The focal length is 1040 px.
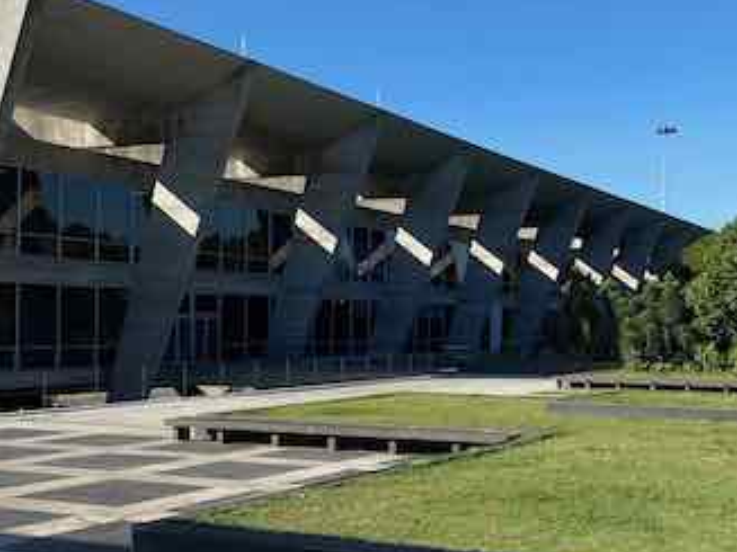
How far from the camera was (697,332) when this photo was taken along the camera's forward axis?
38286mm

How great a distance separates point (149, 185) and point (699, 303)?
19960 mm

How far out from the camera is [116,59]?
29678 mm

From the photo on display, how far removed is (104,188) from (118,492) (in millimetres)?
21808

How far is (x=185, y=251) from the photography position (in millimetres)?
32479

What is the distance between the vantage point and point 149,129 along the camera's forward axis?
112 ft

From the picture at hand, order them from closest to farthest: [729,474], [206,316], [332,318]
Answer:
[729,474] → [206,316] → [332,318]

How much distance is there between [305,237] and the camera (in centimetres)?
4018

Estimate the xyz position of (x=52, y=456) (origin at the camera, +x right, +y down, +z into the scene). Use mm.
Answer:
(-5026, 2900, 17074)

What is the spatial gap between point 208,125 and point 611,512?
978 inches

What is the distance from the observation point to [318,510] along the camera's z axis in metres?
10.6

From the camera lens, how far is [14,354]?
99.9 feet

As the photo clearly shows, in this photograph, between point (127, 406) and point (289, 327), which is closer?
point (127, 406)

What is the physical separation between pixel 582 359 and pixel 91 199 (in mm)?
28178

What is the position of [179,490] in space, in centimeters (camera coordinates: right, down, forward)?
(-239, 272, 1338)

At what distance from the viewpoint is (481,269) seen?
56070 millimetres

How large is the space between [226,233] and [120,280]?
6.52m

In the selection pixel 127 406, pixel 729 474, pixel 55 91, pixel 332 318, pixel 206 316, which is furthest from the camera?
pixel 332 318

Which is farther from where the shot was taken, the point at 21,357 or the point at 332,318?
the point at 332,318

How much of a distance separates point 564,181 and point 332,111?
22.7 m

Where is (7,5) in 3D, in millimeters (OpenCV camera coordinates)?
(-8239, -6191, 25077)

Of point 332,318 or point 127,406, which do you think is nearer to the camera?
point 127,406

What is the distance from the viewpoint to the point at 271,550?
7.80m
